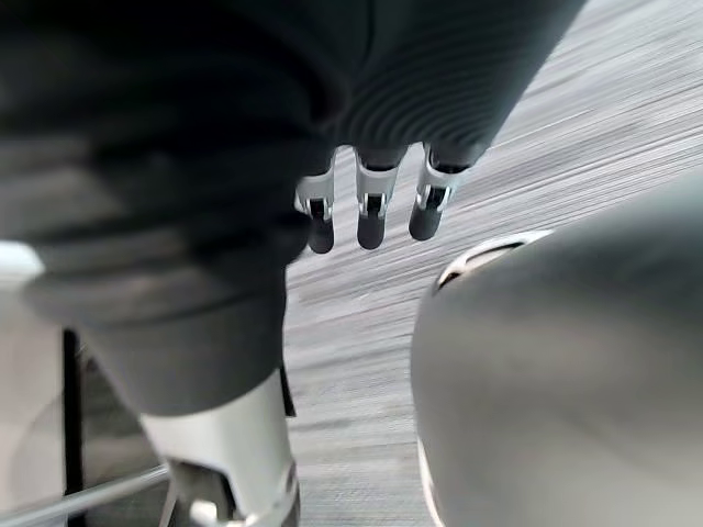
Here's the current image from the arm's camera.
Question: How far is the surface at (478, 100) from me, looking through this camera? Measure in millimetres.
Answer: Approx. 71 mm.

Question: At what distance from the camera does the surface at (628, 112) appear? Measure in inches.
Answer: Approx. 19.9 in.

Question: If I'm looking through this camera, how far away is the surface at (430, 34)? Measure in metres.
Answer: Approx. 0.054 m.

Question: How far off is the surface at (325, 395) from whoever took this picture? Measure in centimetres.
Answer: Approx. 65.5 cm.

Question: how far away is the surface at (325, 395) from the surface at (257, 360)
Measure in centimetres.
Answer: Approx. 62.7 cm.

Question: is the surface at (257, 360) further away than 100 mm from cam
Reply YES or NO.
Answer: NO.

